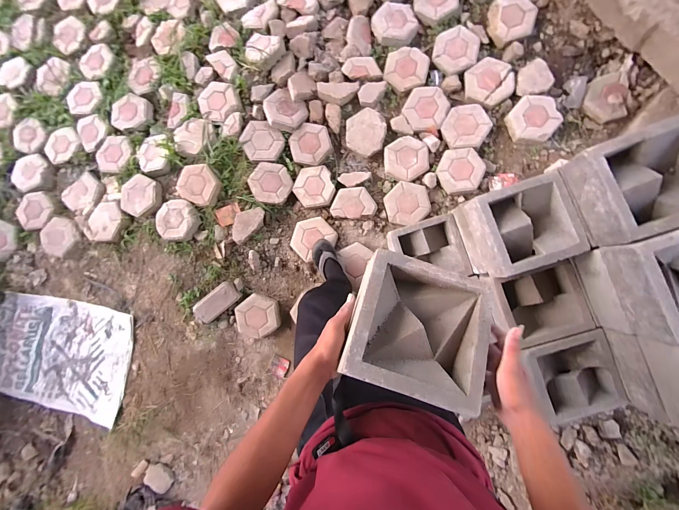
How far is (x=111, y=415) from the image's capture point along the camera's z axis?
139.8 cm

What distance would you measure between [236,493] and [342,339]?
23.8cm

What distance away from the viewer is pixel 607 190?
58.0 cm

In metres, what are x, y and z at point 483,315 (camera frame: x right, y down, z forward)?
(0.226, 0.094, 0.462)

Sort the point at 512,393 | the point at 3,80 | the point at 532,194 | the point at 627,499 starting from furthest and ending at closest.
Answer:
1. the point at 3,80
2. the point at 627,499
3. the point at 532,194
4. the point at 512,393

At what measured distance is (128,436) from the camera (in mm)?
1389

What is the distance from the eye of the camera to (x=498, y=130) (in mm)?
1361

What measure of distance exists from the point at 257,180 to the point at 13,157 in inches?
58.36

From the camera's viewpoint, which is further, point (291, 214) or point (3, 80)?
point (3, 80)

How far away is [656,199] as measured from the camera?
594 mm

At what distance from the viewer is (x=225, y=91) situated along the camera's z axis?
148.5cm

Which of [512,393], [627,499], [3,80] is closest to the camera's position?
[512,393]

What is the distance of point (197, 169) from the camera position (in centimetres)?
142.2

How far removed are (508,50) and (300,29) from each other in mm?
985

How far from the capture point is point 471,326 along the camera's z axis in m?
0.467

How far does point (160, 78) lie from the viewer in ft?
5.080

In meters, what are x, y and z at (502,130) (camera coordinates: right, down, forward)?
(0.754, -0.576, 1.361)

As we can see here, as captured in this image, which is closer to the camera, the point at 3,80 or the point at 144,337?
the point at 144,337

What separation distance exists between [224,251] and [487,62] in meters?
1.500

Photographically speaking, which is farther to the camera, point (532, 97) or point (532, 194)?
point (532, 97)

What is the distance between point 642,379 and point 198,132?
1.828 m

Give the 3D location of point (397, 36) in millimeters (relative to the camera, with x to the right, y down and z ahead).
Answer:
(270, -1021, 1380)

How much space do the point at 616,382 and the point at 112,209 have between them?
2061mm
